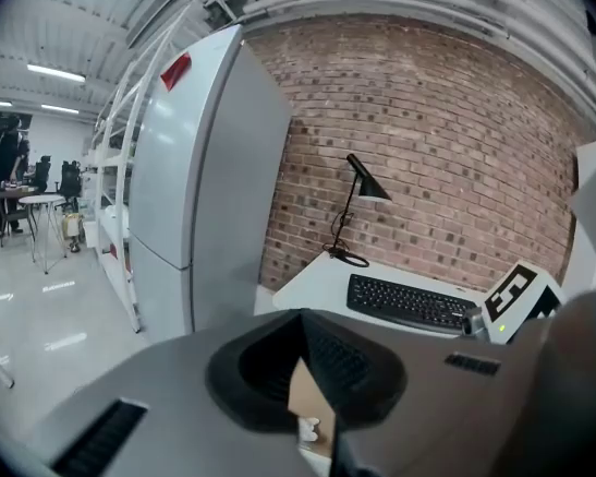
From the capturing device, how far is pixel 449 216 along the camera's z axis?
657 mm

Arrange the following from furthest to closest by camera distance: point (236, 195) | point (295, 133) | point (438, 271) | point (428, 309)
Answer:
point (295, 133), point (438, 271), point (236, 195), point (428, 309)

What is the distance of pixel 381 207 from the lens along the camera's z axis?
775 millimetres

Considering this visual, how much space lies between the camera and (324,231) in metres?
0.895

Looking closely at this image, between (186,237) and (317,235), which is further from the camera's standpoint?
(317,235)

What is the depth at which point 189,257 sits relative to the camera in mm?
475

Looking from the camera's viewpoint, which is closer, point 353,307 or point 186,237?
point 353,307

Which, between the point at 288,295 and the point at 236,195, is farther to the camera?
the point at 236,195

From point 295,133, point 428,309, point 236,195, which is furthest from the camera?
point 295,133

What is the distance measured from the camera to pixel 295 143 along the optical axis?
875 mm

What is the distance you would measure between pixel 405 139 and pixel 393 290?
0.764 metres

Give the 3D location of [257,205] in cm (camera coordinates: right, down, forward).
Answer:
(-19.8, -16.0, 78.1)

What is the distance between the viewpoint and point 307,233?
92.7cm

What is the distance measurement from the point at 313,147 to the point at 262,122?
34.2cm

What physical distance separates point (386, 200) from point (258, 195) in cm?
57.2

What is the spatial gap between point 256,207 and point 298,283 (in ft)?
1.552

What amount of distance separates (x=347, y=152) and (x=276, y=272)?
2.688ft

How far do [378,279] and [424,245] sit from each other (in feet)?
1.623

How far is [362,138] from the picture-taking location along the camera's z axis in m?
0.751

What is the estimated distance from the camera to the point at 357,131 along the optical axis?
2.467 feet

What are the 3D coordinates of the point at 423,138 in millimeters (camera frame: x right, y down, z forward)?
(649, -511, 642)

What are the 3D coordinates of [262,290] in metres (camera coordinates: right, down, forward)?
(-0.237, 0.348, 1.053)

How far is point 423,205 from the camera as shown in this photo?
0.699 metres
